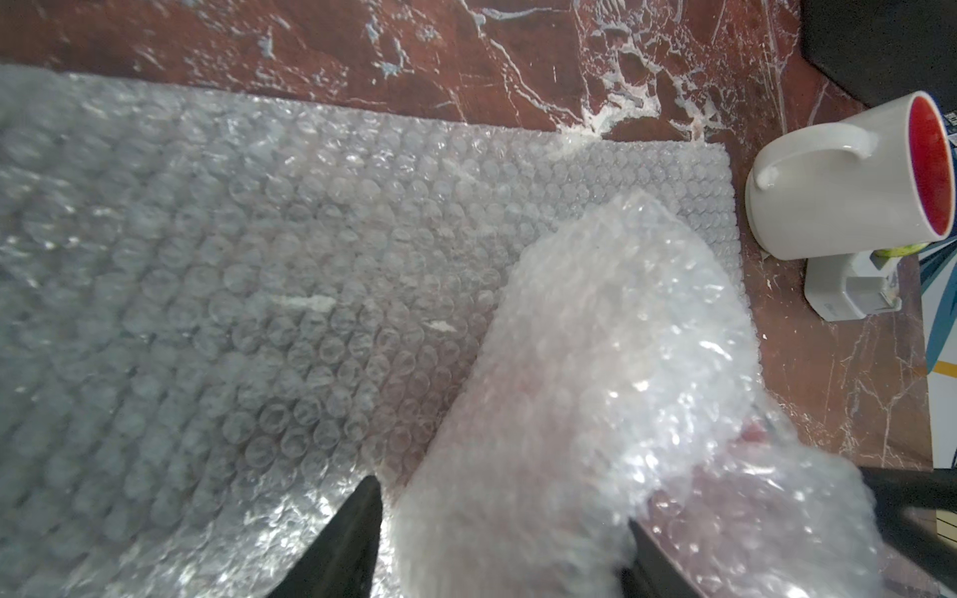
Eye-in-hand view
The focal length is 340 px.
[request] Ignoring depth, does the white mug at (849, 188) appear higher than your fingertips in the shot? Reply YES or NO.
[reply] YES
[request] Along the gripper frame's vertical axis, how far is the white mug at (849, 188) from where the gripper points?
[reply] Up 5 cm
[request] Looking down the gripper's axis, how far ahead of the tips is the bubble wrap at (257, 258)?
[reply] 5 cm
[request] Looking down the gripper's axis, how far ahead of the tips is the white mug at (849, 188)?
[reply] 15 cm
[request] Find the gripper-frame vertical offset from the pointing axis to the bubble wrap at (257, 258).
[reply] Up 5 cm
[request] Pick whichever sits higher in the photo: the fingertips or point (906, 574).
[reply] The fingertips
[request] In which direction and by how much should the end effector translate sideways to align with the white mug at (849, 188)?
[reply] Right 23 cm
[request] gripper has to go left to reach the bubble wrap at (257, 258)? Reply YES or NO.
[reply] YES
